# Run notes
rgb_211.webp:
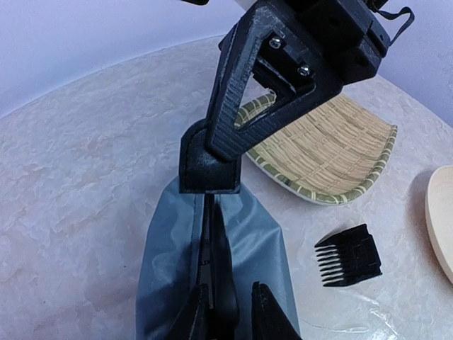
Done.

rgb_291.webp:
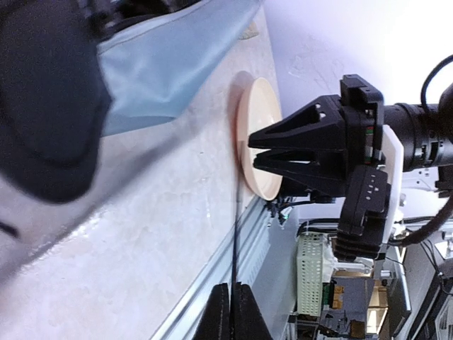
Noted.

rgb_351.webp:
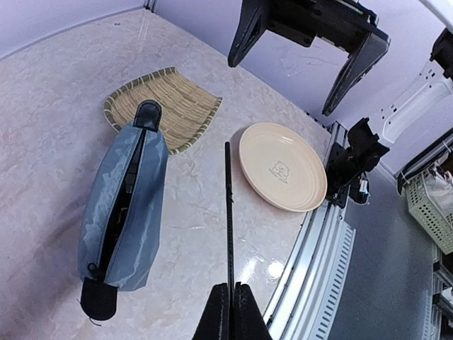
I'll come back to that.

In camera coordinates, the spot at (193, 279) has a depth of 12 in.
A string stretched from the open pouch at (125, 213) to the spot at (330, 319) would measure 14 in.
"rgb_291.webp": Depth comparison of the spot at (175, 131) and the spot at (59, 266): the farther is the spot at (175, 131).
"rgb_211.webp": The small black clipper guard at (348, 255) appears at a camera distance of 8 in.
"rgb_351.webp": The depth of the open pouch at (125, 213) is 9 in.
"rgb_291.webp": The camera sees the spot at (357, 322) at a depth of 109 in.
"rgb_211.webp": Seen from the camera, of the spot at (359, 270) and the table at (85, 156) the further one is the table at (85, 156).
